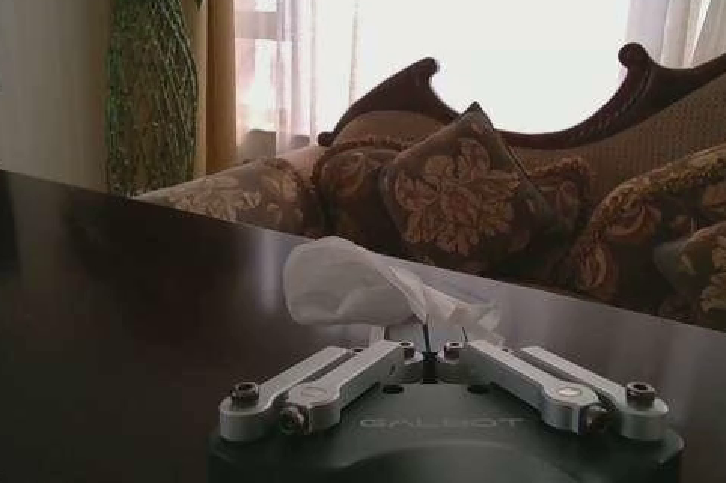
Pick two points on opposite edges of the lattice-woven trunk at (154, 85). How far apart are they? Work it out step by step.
Real size ≈ 27.4 cm
Endpoints: (109, 85), (196, 85)
Apparent size = 196 - 109 = 87 px
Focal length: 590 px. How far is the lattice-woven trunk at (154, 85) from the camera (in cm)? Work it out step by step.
Distance = focal length * real size / apparent size = 590 * 27.4 / 87 = 185.8 cm
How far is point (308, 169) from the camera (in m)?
1.623
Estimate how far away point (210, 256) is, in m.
0.450
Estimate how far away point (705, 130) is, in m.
1.388
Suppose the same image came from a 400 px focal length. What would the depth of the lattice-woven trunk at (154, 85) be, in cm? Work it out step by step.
Distance = focal length * real size / apparent size = 400 * 27.4 / 87 = 126.0 cm
